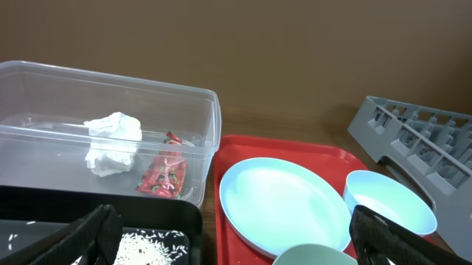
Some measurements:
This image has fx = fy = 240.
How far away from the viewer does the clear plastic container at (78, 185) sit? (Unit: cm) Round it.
31
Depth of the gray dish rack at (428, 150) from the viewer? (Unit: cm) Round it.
42
